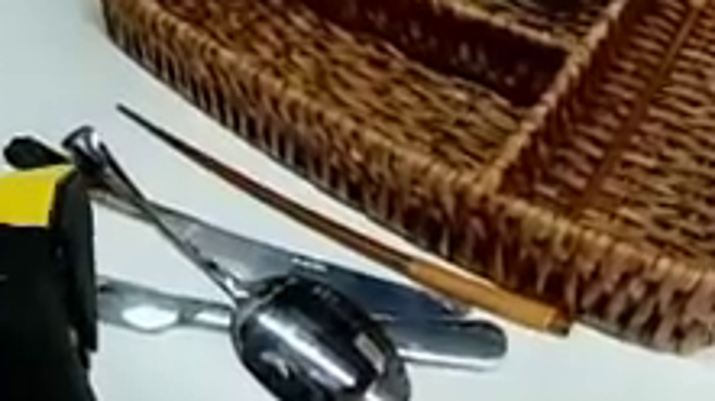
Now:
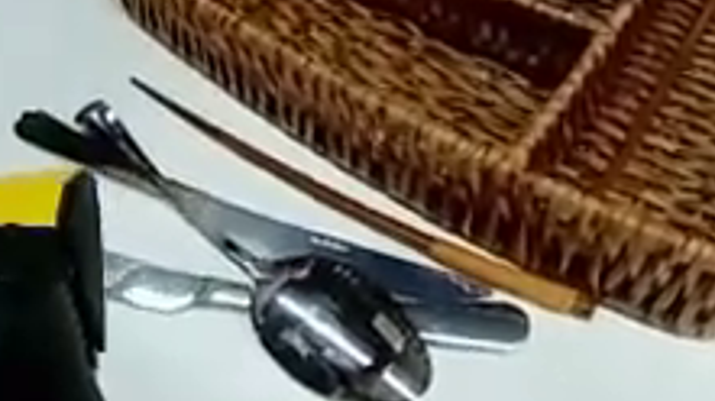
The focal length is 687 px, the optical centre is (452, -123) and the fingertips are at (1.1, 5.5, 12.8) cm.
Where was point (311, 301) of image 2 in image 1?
[291, 321]
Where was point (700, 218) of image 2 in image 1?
[678, 233]
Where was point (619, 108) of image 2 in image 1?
[598, 126]
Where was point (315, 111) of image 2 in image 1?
[294, 134]
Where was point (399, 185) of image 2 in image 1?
[377, 207]
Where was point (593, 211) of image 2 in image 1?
[565, 232]
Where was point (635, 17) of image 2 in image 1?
[611, 35]
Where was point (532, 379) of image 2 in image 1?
[513, 394]
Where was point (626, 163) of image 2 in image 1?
[603, 181]
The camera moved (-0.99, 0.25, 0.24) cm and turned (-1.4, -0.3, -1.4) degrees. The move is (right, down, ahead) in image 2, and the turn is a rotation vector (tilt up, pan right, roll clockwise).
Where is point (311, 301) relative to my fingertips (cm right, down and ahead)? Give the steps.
In image 1: (291, 321)
Lens distortion: too large to triangulate
Estimated depth ≈ 20.2 cm
Right of the camera ≈ -4.9 cm
Down from the camera ≈ 14.8 cm
From the fingertips = (right, down, depth) - fingertips = (-4.9, 14.8, 20.2) - (1.1, 5.5, 12.8) = (-6.0, 9.3, 7.4) cm
If I closed now, would that point be between the fingertips? no
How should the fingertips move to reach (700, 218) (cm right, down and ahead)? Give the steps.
In image 1: (678, 233)
Lens distortion: too large to triangulate
Estimated depth ≈ 22.4 cm
Right of the camera ≈ 9.3 cm
Down from the camera ≈ 12.9 cm
From the fingertips = (right, down, depth) - fingertips = (9.3, 12.9, 22.4) - (1.1, 5.5, 12.8) = (8.2, 7.4, 9.6) cm
If I closed now, would that point be between the fingertips? no
